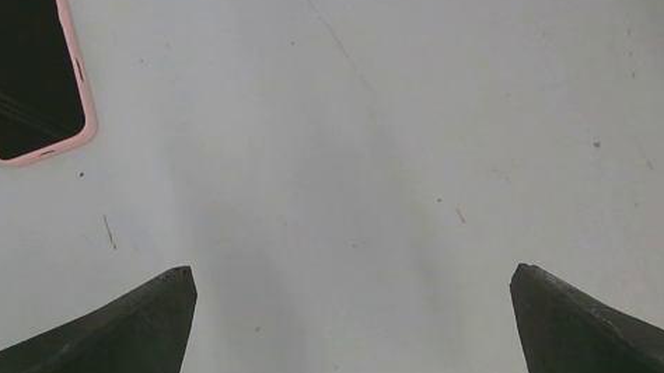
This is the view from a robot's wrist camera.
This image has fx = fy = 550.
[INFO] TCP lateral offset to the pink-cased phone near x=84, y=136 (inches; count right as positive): -7.5
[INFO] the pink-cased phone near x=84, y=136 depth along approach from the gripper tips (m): 0.203
